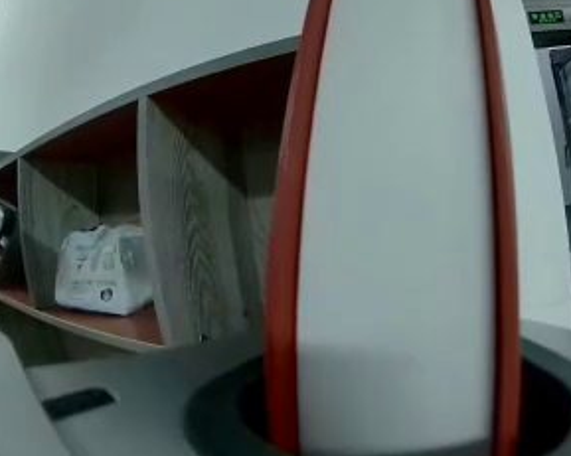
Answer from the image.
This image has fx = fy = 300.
- Find which of the book located at [394, 147] and pixel [546, 235] lies farther from the camera.
- Pixel [546, 235]
- Say whether pixel [145, 127] sits closer to the lens than pixel [214, 129] does.
- Yes
- Pixel [180, 44] and the book located at [394, 147]: distance?
- Approx. 46.0 cm
- Depth check: is pixel [326, 95] in front of pixel [200, 200] from the camera's point of view?
- Yes
